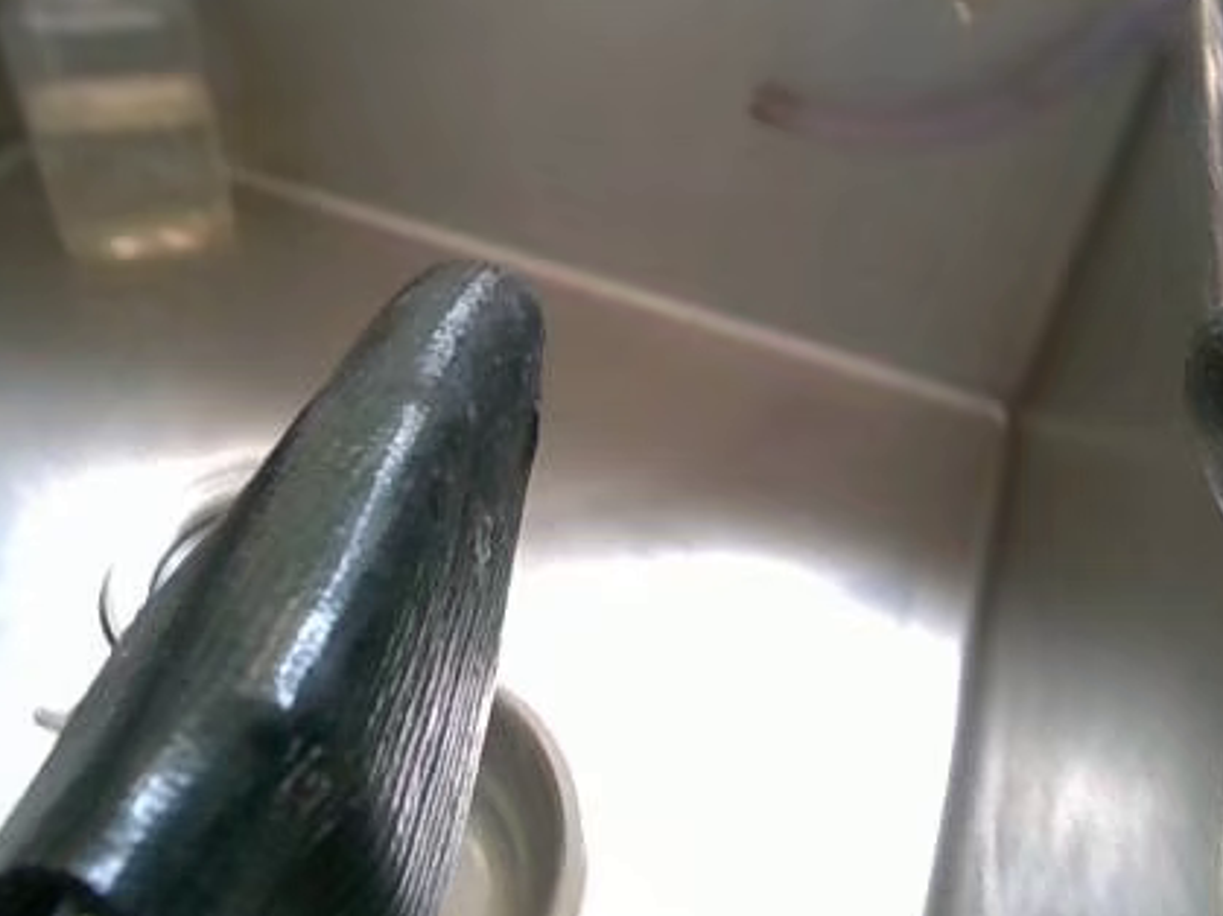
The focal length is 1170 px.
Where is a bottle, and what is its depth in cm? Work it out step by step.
Pixel: (100, 45)
Edges: (19, 93), (197, 48)
Size in the image = sqrt((197 - 19)**2 + (93 - 48)**2) = 184 px
Actual size ~ 7.9 cm
Distance = focal length * actual size / size in the image = 1170 * 7.9 / 184 = 50.2 cm
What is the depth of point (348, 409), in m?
0.070
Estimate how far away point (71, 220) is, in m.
0.539
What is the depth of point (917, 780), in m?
0.388
